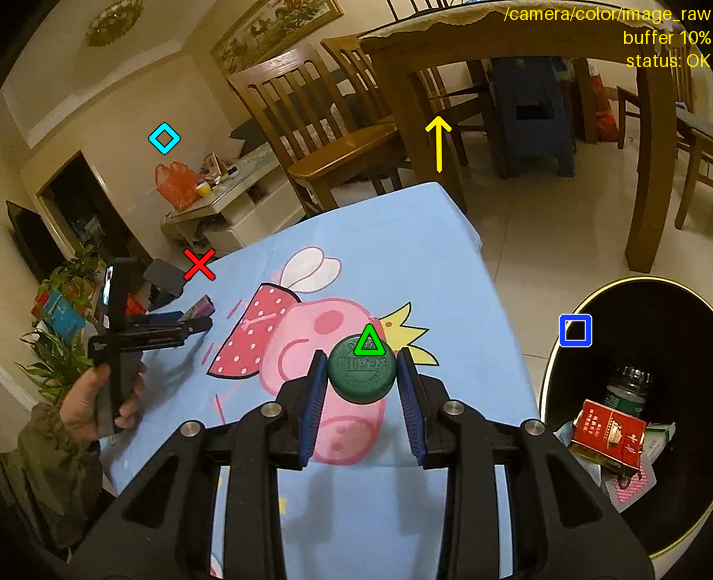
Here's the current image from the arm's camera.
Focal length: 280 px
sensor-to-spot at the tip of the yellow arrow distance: 81.2 cm
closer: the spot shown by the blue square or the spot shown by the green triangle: the spot shown by the green triangle
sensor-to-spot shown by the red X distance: 196.4 cm
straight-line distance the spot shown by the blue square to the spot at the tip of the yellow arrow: 90.8 cm
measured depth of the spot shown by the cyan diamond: 240.5 cm
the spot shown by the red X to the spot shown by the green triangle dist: 228.2 cm
